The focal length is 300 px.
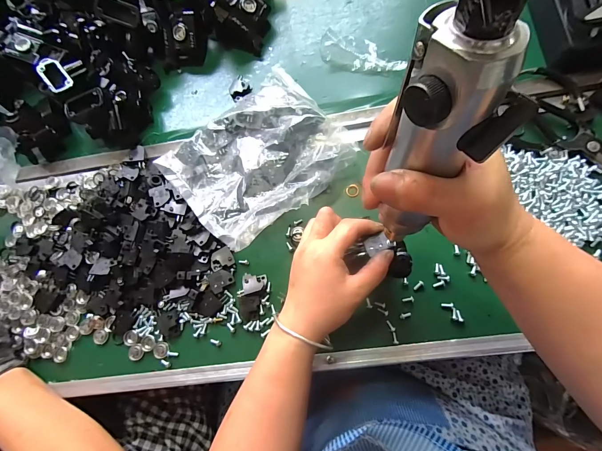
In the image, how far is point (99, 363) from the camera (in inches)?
14.35

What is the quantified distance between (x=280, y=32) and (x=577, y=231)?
1.477ft

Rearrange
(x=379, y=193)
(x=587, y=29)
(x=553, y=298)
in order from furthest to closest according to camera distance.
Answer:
1. (x=587, y=29)
2. (x=553, y=298)
3. (x=379, y=193)

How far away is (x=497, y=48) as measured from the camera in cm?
10.6

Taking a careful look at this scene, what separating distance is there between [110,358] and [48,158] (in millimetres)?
288

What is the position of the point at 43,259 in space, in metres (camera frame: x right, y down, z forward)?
(-0.324, 0.042, 0.382)

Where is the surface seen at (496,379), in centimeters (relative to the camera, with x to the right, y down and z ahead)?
(24.2, 19.1, 37.5)

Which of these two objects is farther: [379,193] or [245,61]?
[245,61]

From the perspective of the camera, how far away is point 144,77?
1.362ft

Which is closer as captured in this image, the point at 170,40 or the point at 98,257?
the point at 98,257

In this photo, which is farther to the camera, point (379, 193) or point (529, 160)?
point (529, 160)

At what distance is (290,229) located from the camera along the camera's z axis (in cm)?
37.0

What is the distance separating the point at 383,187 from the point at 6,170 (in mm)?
468

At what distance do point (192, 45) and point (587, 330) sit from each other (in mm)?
512

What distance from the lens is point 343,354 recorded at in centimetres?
33.0

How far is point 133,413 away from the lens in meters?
0.41

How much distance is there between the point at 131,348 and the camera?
35.9 centimetres

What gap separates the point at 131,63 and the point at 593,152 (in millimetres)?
584

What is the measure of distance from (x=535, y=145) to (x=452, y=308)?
0.715 feet

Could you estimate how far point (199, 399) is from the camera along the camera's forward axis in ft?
1.54

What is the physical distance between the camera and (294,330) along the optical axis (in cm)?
26.0

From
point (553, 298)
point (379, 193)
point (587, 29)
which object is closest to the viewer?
point (379, 193)

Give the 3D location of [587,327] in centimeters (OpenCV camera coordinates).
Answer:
(17.3, 6.2, 18.3)
